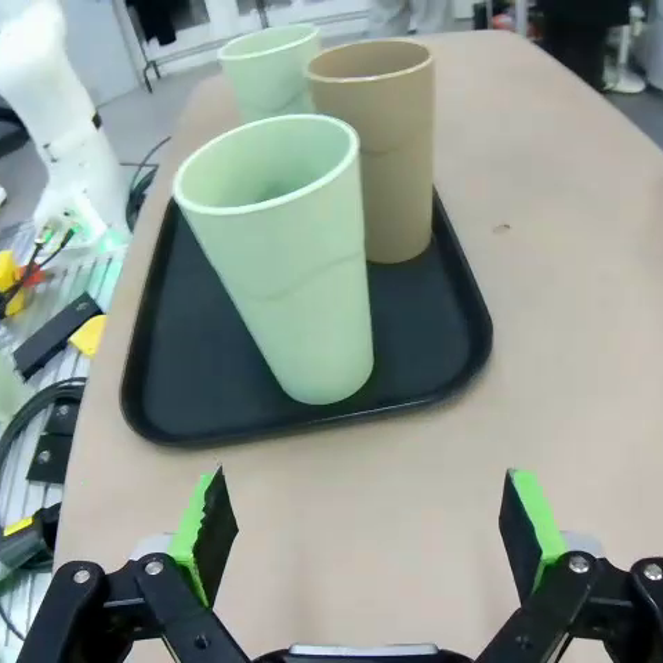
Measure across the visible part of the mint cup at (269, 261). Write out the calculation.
Real span ≈ 7.4 cm
Edges: (213, 266), (364, 255)
Span in the image = √((364 − 213)² + (266 − 255)²) = 151 px
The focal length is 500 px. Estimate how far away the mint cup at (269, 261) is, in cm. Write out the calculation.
Depth = focal length × real span ÷ span in the image = 500 × 7.4 ÷ 151 = 24.5 cm
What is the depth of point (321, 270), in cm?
22.5
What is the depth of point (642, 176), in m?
0.44
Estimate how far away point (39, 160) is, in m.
2.96
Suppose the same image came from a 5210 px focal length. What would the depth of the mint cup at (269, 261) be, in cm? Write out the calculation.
Depth = focal length × real span ÷ span in the image = 5210 × 7.4 ÷ 151 = 255.3 cm
